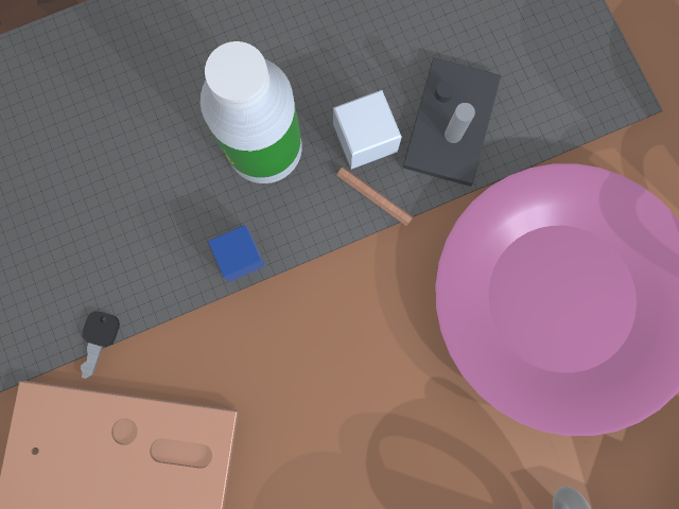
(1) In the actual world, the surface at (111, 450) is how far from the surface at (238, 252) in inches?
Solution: 5.6 inches
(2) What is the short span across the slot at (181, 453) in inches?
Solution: 0.6 inches
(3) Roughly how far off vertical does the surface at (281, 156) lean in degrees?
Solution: 0 deg
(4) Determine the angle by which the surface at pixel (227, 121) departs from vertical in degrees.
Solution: 27 deg
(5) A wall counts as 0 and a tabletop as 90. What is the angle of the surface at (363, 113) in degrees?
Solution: 90 deg
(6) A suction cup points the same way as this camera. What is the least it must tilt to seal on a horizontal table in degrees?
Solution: 8 deg
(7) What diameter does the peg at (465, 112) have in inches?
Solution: 0.5 inches
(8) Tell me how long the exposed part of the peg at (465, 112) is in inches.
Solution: 1.6 inches
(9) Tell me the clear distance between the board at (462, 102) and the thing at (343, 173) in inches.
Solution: 0.9 inches
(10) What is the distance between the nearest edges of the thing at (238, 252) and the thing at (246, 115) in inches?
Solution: 1.3 inches
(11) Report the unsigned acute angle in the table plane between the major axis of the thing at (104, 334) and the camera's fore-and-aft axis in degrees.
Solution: 17 deg
